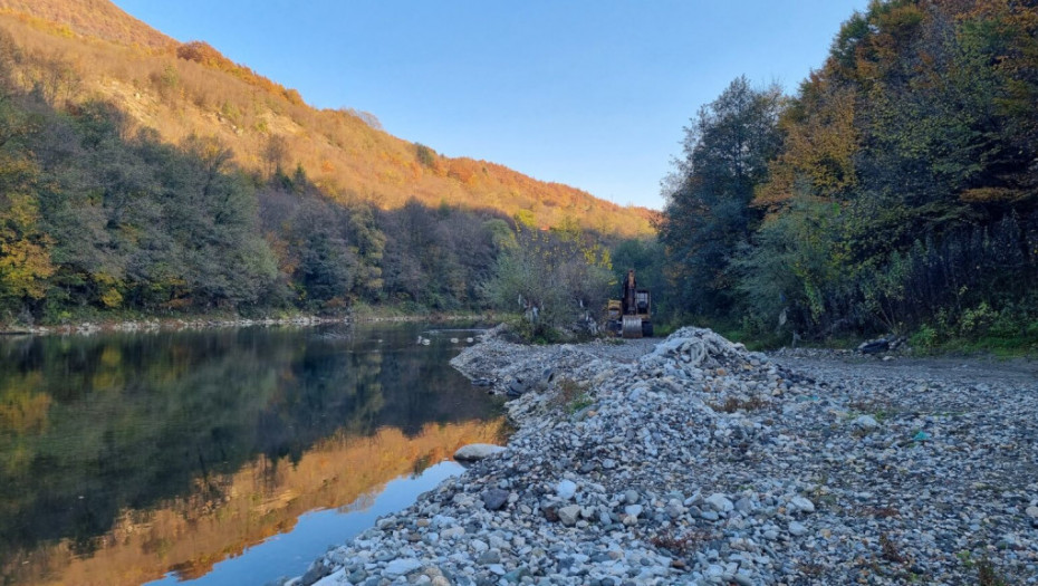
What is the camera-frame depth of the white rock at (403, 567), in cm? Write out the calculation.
Edges: (386, 566), (421, 566)
Physical span across the view ≈ 28.8 cm
Span in pixels = 421 − 386 = 35 px
Focal length ≈ 580 px
Distance from the camera = focal length × physical span / span in pixels = 580 × 28.8 / 35 = 477.3 cm
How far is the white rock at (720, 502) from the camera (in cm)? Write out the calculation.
Edges: (704, 503), (733, 503)
Physical span across the view ≈ 29.4 cm
Span in pixels = 733 − 704 = 29 px
Distance from the camera = focal length × physical span / span in pixels = 580 × 29.4 / 29 = 588.0 cm
